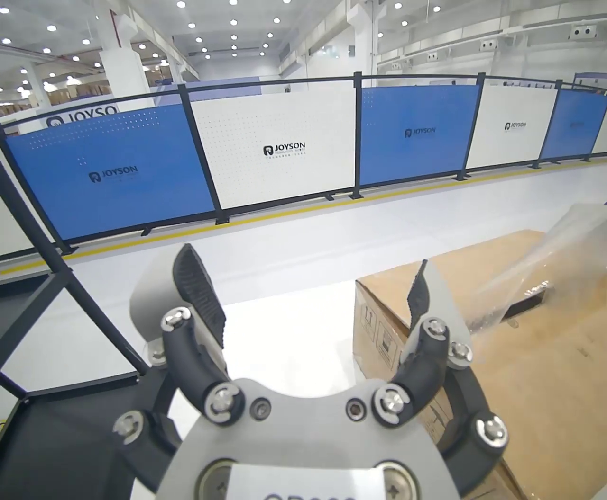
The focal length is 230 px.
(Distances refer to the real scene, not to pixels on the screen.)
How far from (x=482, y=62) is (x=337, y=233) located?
20.170ft

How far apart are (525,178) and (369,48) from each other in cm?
523.2

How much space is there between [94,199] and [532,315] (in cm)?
276.7

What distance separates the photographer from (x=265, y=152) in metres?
2.122

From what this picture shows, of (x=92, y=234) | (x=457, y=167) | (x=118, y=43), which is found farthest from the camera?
(x=118, y=43)

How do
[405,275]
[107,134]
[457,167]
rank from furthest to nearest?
1. [457,167]
2. [107,134]
3. [405,275]

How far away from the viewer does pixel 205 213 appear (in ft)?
7.396

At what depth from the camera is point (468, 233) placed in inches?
70.01

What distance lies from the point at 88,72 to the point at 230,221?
621.2 cm

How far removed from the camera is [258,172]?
2.197 m

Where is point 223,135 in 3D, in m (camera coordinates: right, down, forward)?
(-0.751, -1.012, 1.940)

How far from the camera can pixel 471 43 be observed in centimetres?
467.8

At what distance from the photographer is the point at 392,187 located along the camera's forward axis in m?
2.759

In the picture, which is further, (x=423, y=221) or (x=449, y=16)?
(x=449, y=16)

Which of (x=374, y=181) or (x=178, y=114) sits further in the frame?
(x=374, y=181)

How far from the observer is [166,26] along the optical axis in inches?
191.53

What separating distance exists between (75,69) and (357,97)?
6.894 metres

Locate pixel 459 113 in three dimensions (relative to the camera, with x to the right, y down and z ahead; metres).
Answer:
(1.636, -1.508, 2.374)

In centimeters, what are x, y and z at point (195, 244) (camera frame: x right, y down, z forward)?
(-102.1, -6.2, 201.6)

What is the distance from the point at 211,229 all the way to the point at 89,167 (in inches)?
42.95

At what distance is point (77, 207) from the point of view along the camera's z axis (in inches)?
74.52

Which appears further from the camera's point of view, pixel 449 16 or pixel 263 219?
pixel 449 16

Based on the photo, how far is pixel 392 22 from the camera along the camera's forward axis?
5.398 m
